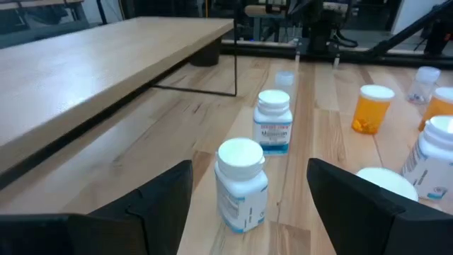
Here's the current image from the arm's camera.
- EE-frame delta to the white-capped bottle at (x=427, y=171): right by 197 millimeters, down by 66 millimeters and forward by 113 millimeters
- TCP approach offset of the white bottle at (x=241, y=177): 69 millimeters
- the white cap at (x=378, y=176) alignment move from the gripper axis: right by 118 millimeters and down by 48 millimeters
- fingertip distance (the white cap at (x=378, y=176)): 148 millimeters
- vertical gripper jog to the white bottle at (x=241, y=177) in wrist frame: down by 46 millimeters
